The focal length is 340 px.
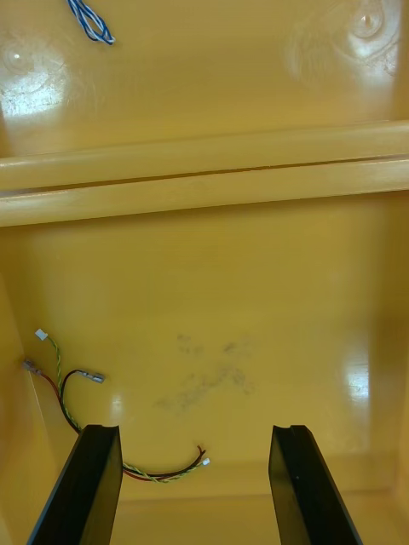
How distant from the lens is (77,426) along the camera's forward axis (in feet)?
0.929

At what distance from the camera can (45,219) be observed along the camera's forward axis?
0.544 feet

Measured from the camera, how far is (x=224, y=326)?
0.831ft

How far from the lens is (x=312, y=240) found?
0.762 feet

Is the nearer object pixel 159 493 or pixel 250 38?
pixel 250 38

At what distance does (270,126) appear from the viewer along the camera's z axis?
211 millimetres

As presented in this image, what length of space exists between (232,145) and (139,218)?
97mm

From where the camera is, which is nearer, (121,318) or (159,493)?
(121,318)

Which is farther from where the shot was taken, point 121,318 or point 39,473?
point 39,473

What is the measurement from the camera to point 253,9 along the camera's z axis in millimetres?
192

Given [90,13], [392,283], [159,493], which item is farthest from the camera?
[159,493]

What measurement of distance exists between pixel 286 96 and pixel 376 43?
0.058m

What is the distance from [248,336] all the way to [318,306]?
5.6 centimetres

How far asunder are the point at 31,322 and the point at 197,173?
0.592 ft

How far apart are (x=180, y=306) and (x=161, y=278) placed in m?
0.026

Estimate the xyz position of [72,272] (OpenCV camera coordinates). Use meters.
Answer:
(-0.090, 0.000, 0.243)

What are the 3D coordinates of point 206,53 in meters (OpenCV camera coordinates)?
(0.006, -0.131, 0.199)

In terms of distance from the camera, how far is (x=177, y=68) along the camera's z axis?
201 mm

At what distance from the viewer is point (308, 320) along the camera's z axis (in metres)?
0.251

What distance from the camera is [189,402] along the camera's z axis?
10.79 inches

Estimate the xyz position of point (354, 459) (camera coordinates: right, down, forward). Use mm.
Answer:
(137, 163, 289)

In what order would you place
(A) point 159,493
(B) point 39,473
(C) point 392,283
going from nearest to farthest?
(C) point 392,283, (B) point 39,473, (A) point 159,493

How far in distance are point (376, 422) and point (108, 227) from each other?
0.872ft
